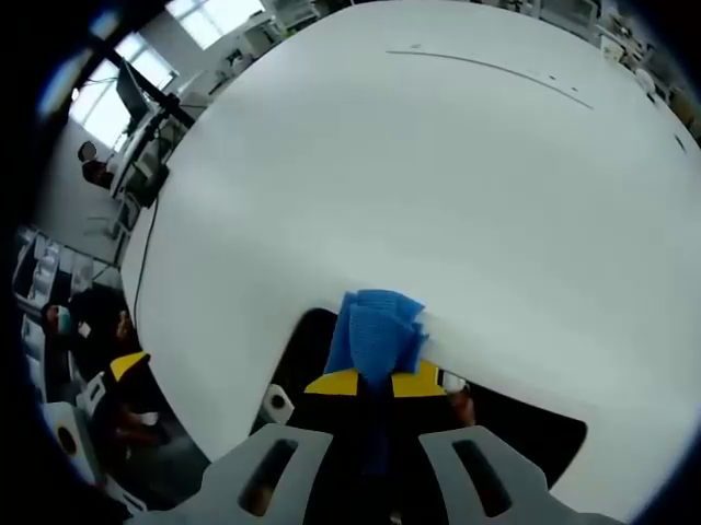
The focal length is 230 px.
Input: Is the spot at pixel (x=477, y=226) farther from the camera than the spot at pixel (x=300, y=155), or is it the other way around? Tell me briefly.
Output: It would be the spot at pixel (x=300, y=155).
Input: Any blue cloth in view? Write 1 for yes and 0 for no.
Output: 1
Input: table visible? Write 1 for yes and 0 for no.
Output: 1
